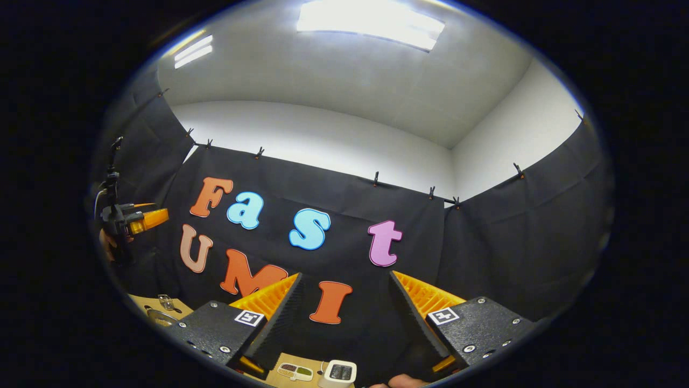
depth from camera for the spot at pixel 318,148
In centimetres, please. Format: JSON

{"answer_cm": 155.1}

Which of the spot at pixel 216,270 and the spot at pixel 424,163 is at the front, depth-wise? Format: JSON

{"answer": "spot at pixel 216,270"}

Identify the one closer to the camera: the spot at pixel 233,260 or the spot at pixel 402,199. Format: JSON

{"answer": "spot at pixel 233,260"}

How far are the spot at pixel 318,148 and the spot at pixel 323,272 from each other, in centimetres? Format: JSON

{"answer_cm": 128.3}

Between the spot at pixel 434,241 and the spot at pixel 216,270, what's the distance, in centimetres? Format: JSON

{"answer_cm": 108.7}

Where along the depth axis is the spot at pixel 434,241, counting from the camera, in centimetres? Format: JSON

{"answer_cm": 77.7}

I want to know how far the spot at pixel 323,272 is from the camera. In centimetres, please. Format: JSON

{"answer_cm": 70.1}

